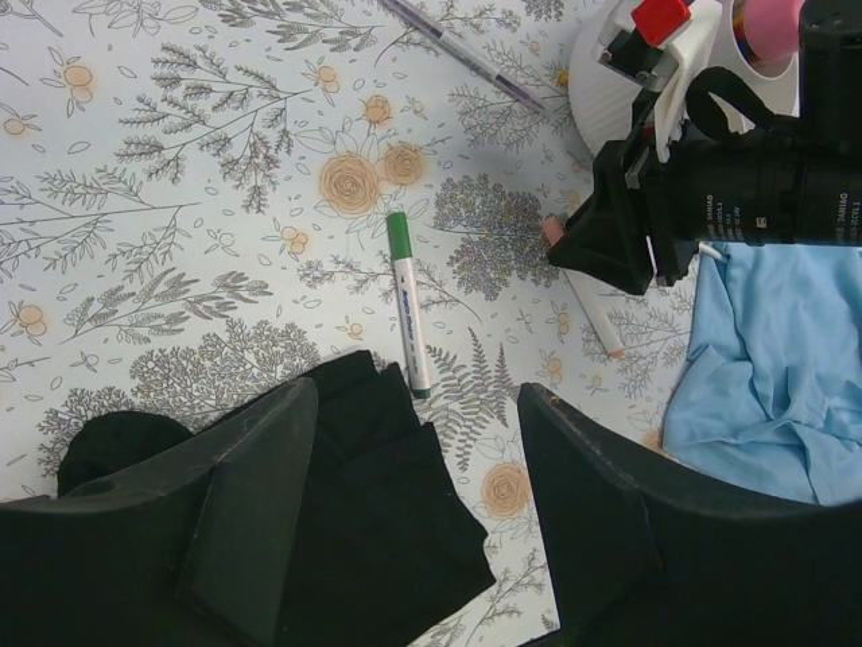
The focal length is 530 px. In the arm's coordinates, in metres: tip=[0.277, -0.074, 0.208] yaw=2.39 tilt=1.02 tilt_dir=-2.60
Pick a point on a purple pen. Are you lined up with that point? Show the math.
Purple pen: pixel (450, 43)
Going straight down, the gripper lands at: (288, 380)
Offset right in the image ≈ 0.100 m
Offset up in the image ≈ 0.233 m
Image right, in the arm's axes = (cos(yaw), sin(yaw)) = (cos(2.39), sin(2.39)) = (-0.731, 0.683)
Image up, in the arm's axes = (-sin(yaw), cos(yaw)) = (-0.683, -0.731)
Move = offset right · image right + offset up · image up = 0.100 · (-0.731, 0.683) + 0.233 · (-0.683, -0.731) = (-0.232, -0.102) m
Goal = tip + move = (0.277, -0.074) + (-0.232, -0.102) = (0.045, -0.176) m
Distance to move = √((-0.232)² + (-0.102)²) = 0.253 m
Lined up (within 0.02 m)? 0.253 ≥ 0.02, so no
